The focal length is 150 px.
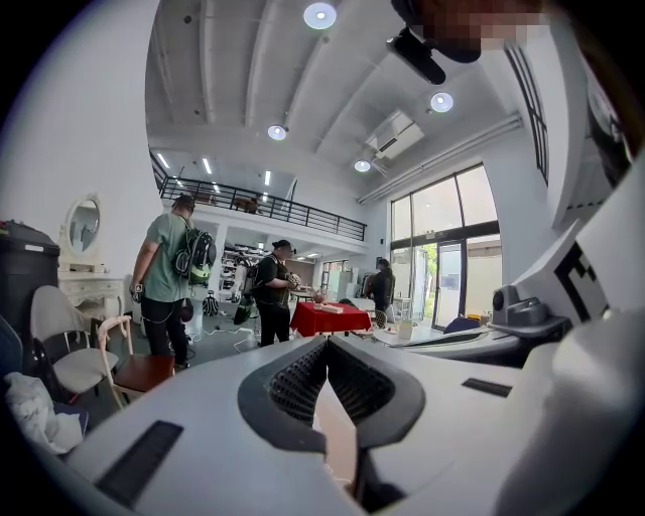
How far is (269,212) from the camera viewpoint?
499.6cm

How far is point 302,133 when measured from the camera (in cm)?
471.3

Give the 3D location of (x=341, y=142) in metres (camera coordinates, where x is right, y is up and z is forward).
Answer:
(0.615, 4.481, 4.899)

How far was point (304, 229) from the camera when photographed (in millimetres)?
5145

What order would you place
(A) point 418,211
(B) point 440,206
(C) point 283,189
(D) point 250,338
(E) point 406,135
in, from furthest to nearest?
1. (C) point 283,189
2. (A) point 418,211
3. (B) point 440,206
4. (E) point 406,135
5. (D) point 250,338

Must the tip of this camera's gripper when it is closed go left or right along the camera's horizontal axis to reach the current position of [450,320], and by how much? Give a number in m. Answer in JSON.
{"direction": "right", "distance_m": 3.260}

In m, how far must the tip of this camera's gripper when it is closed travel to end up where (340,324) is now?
1.649

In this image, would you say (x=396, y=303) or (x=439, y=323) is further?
(x=396, y=303)

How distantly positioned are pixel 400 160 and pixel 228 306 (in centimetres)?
742.1

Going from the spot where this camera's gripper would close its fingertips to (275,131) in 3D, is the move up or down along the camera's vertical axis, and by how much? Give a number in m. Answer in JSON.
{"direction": "up", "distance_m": 3.733}

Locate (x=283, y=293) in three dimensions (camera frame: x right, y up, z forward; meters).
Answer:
(-0.505, -0.402, 1.822)

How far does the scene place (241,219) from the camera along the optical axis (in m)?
4.325

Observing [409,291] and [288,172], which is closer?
[409,291]

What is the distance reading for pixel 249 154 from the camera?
15.934ft

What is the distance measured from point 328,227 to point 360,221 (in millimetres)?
1651

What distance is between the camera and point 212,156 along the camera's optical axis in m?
4.364

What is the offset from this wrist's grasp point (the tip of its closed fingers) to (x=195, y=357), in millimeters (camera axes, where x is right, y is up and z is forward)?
(-1498, -1052, 1154)

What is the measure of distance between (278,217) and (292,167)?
7.054 feet

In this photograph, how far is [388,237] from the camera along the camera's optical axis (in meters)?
5.410

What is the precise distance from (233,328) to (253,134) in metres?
6.690

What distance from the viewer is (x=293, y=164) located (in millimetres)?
5473

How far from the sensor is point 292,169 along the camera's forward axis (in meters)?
5.490

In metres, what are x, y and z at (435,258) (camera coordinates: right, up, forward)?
(3.244, 0.080, 3.901)

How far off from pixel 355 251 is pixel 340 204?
211.5 centimetres

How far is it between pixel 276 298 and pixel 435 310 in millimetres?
4184

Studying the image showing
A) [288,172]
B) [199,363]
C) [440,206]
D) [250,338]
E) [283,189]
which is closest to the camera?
[199,363]

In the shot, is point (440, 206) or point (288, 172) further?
point (288, 172)
